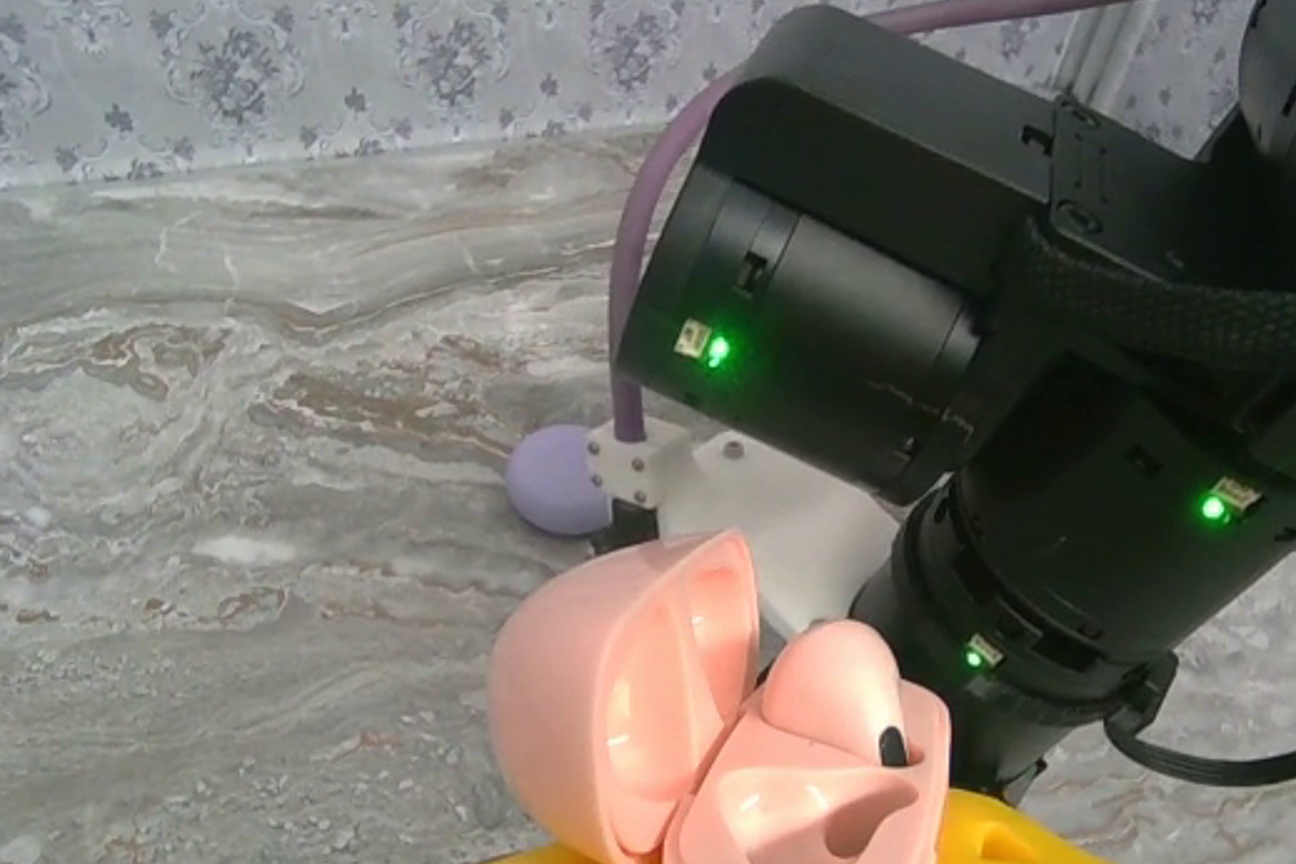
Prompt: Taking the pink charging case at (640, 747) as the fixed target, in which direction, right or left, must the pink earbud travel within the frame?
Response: Left.

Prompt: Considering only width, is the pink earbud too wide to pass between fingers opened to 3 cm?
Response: No.

